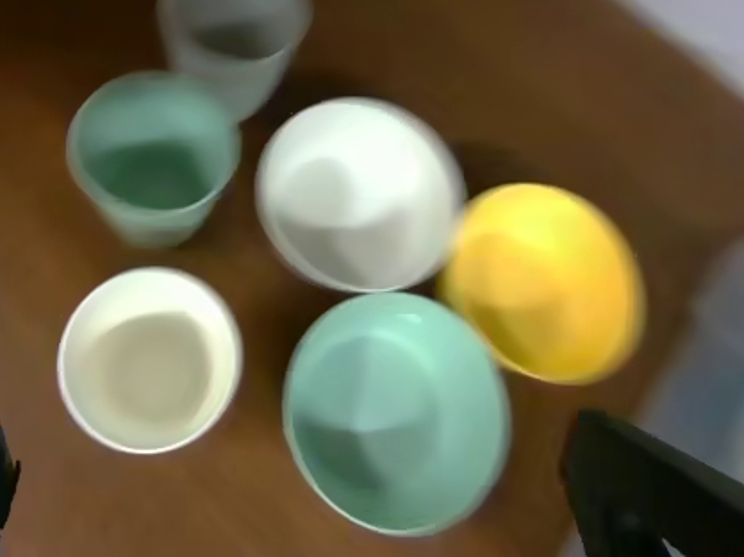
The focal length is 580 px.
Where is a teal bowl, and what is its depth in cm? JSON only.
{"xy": [396, 409], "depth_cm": 34.1}
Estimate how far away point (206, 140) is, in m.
0.315
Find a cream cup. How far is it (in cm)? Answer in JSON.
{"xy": [150, 357], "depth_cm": 32.4}
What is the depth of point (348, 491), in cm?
31.5
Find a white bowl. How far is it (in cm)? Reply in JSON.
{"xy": [359, 191], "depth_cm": 38.4}
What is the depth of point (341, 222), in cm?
37.6
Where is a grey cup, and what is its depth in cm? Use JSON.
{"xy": [234, 24], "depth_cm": 36.0}
